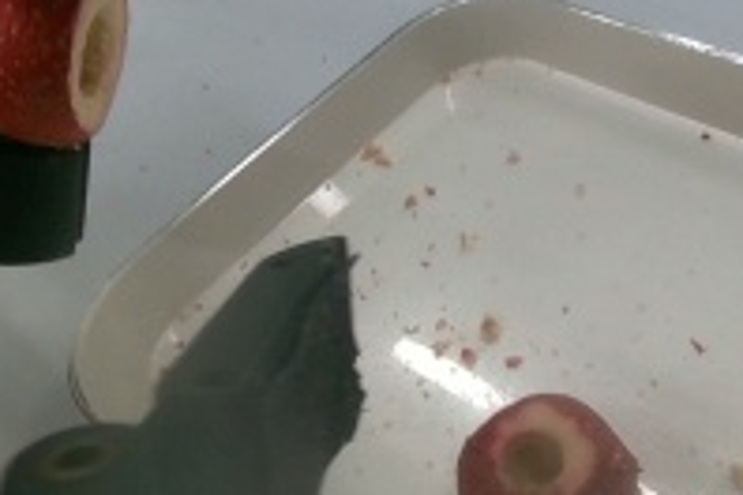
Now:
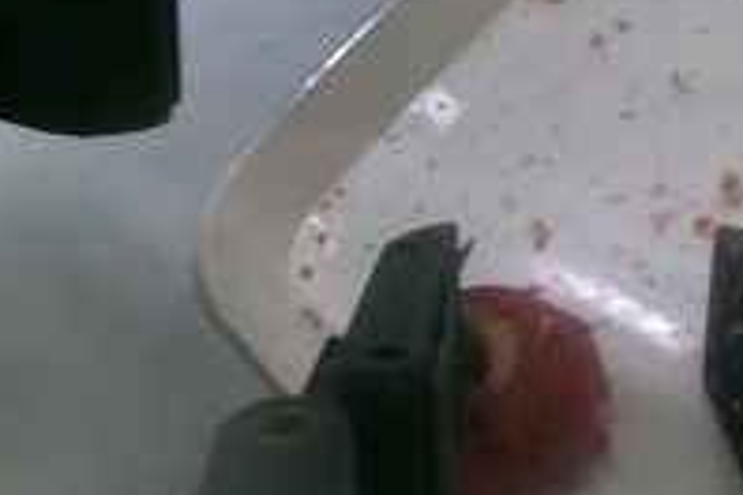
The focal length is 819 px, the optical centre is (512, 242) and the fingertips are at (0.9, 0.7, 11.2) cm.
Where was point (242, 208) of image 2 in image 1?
[114, 319]
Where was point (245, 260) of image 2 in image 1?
[113, 364]
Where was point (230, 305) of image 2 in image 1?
[99, 402]
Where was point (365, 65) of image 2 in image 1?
[231, 203]
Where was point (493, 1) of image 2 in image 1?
[336, 158]
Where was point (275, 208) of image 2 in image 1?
[142, 319]
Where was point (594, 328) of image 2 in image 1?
[382, 428]
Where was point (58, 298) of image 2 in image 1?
out of view
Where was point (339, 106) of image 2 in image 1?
[205, 236]
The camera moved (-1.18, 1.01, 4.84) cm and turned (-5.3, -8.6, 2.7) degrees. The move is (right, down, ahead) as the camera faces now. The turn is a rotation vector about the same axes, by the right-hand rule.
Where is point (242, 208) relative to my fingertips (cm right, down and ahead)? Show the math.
Same point in image 1: (114, 319)
Lens distortion: small
Without the rotation = (114, 319) rotated by (5.3, 8.6, -2.7) degrees = (260, 255)
Shift in y = 255 - 208 = 47 px
Pixels from centre = 255 - 242 = 13 px
Depth = (focal length * move down - pixels from centre * move ahead) / shift = (819 * 1.01 - 13 * 4.84) / 47 = (827.19 - 62.92) / 47 = 764.27 / 47 = 16.3 cm
Right of the camera = (x - centre x) * depth / focal length = (242 - 512) * 16.3 / 819 = -5.4 cm
Down from the camera = (y - centre y) * depth / focal length = (208 - 242) * 16.3 / 819 = -0.7 cm
From the fingertips = (right, down, depth) - fingertips = (-5.4, -0.7, 16.3) - (0.9, 0.7, 11.2) = (-6.3, -1.4, 5.1) cm
Is that point where the fingertips would close? no
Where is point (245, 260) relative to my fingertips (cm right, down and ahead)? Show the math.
Same point in image 1: (113, 364)
Lens distortion: small
Without the rotation = (113, 364) rotated by (5.3, 8.6, -2.7) degrees = (263, 297)
Shift in y = 297 - 260 = 37 px
Pixels from centre = 297 - 242 = 55 px
Depth = (focal length * move down - pixels from centre * move ahead) / shift = (819 * 1.01 - 55 * 4.84) / 37 = (827.19 - 266.2) / 37 = 560.99 / 37 = 15.2 cm
Right of the camera = (x - centre x) * depth / focal length = (245 - 512) * 15.2 / 819 = -5.0 cm
Down from the camera = (y - centre y) * depth / focal length = (260 - 242) * 15.2 / 819 = 0.3 cm
From the fingertips = (right, down, depth) - fingertips = (-5.0, 0.3, 15.2) - (0.9, 0.7, 11.2) = (-5.9, -0.4, 4.0) cm
Is that point where the fingertips would close? no
